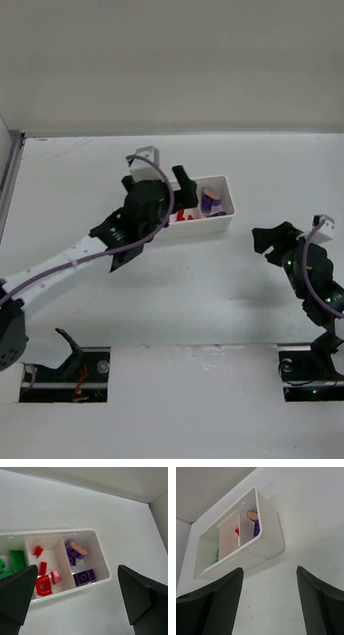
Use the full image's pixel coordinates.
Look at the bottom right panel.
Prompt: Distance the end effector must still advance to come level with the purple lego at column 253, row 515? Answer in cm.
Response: 20.9

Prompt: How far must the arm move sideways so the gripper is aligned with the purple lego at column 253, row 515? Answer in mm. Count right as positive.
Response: -47

